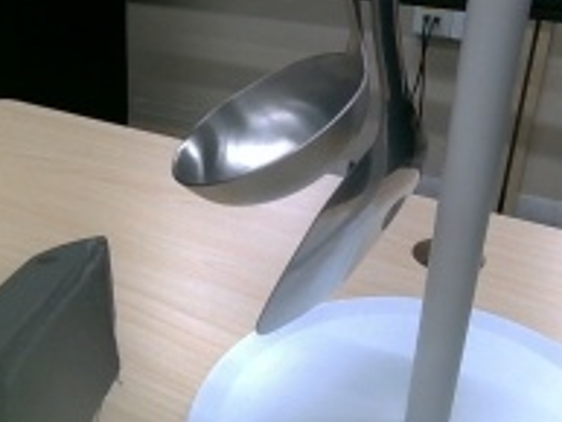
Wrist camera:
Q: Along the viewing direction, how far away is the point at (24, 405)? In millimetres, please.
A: Around 68 mm.
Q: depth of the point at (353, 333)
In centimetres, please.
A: About 33.5 cm from the camera.
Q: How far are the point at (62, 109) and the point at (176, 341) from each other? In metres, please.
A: 1.325 m
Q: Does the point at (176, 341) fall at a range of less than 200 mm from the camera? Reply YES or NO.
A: NO.
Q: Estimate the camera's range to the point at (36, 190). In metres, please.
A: Somewhere near 0.512 m.
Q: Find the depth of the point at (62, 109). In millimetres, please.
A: Roughly 1541 mm.
